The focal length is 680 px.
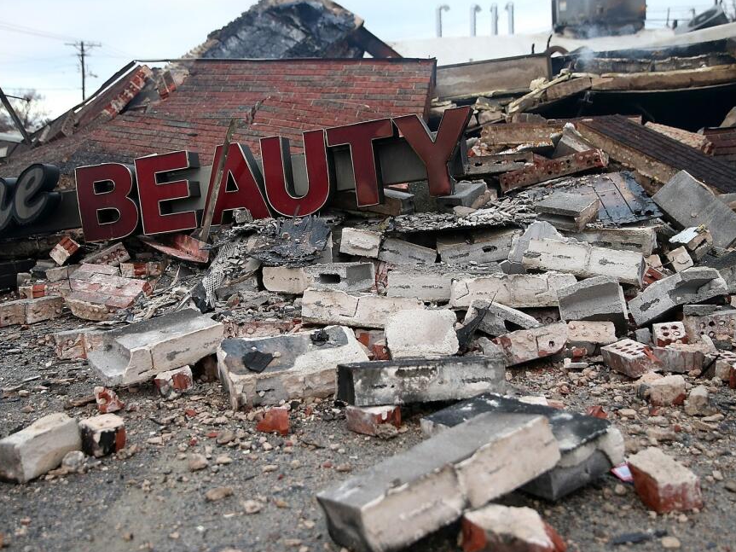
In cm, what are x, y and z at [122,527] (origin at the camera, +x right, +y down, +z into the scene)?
(-107, 110, 301)

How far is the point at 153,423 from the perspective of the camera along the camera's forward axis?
413 cm

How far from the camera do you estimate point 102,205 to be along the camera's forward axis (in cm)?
917

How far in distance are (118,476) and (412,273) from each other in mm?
3078

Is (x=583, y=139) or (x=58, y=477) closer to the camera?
(x=58, y=477)

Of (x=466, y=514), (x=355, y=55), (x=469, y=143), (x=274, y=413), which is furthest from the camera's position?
(x=355, y=55)

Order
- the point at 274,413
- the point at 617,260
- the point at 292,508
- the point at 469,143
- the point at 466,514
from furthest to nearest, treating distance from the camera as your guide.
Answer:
the point at 469,143 → the point at 617,260 → the point at 274,413 → the point at 292,508 → the point at 466,514

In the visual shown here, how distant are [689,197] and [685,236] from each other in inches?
33.8

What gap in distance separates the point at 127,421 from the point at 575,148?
23.6ft

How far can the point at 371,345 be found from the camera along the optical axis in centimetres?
498

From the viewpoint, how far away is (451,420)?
3277mm

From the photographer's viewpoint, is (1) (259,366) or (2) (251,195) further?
(2) (251,195)

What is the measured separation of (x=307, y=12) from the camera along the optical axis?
15508mm

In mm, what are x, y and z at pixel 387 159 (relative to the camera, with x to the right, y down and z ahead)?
(242, -1407, 8292)

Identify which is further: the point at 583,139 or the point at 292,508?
the point at 583,139

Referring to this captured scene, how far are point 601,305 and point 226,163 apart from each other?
521cm

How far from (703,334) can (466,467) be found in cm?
330

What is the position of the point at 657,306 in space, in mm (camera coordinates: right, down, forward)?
(2309, 244, 5332)

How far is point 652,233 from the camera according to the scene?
21.1 ft

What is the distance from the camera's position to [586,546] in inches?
102

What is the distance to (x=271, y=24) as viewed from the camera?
15.4m

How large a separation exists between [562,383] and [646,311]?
4.55 feet

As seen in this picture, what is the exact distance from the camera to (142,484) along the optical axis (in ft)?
11.1
